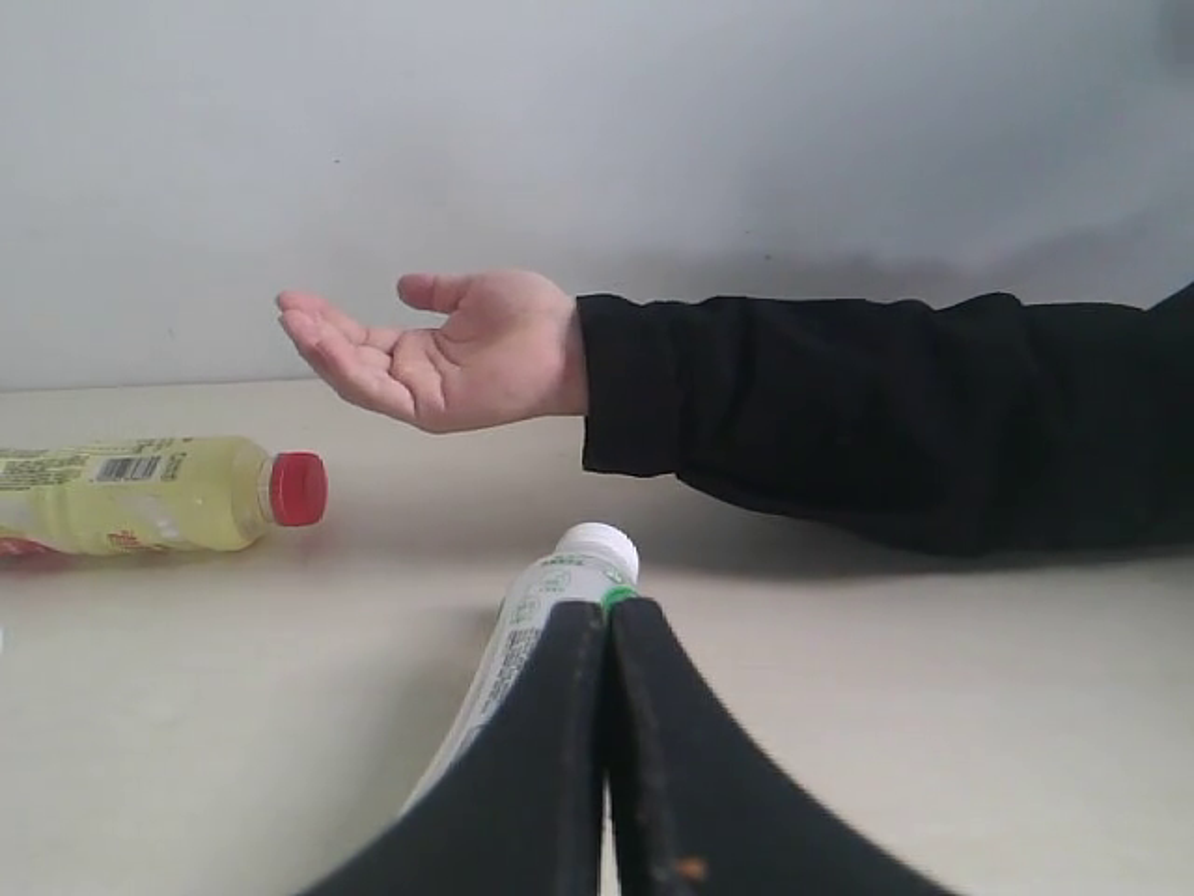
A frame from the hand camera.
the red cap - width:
1.3 inches
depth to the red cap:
19.6 inches
